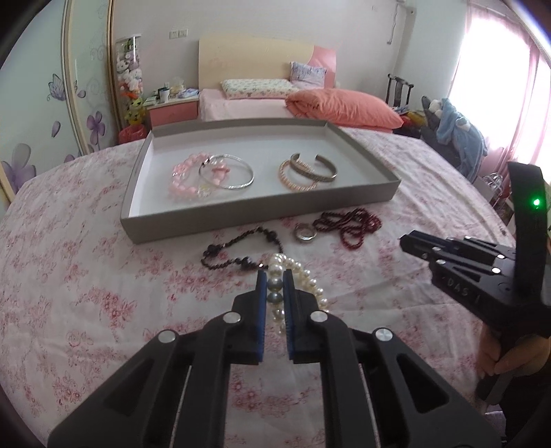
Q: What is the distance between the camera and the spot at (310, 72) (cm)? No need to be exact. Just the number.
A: 173
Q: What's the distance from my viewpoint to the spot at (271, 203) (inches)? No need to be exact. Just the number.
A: 8
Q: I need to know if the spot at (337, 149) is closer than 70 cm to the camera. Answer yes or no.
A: yes
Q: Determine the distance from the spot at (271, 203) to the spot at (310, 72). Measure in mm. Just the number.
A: 2207
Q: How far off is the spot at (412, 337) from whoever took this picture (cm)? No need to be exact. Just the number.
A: 14
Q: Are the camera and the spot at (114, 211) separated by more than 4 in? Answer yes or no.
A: yes
